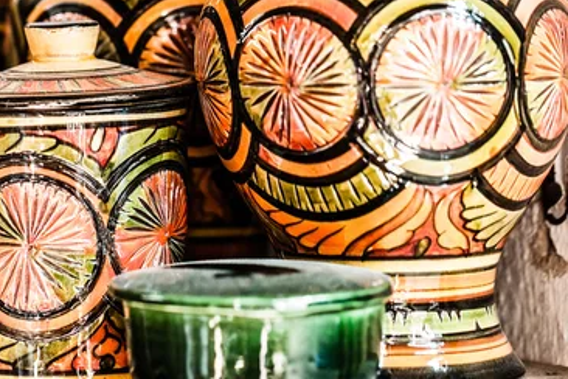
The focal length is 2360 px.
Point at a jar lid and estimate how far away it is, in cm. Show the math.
Position in the image: (256, 285)
Opposite edges: (110, 285), (390, 288)
Size in the image = sqrt((390 - 110)^2 + (288 - 285)^2) = 280 px
Actual size ≈ 12.5 cm
Depth = focal length * actual size / size in the image = 2360 * 12.5 / 280 = 105.4 cm
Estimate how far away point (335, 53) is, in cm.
110.8
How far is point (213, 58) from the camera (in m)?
1.165
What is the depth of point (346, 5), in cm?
111.0
